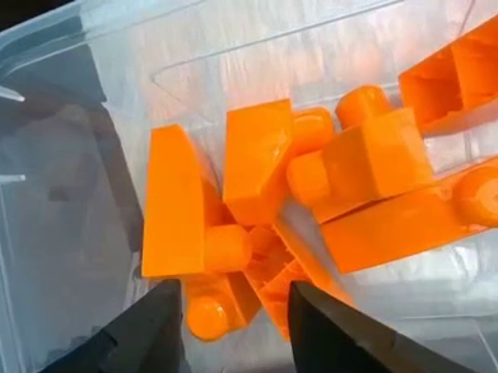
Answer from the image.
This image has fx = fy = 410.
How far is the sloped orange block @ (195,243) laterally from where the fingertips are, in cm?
left 1.2 cm
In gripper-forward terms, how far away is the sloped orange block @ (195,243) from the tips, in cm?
~10.1 cm
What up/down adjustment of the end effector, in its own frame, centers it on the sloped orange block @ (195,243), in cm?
down 2.7 cm
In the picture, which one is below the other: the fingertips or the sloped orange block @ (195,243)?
the fingertips
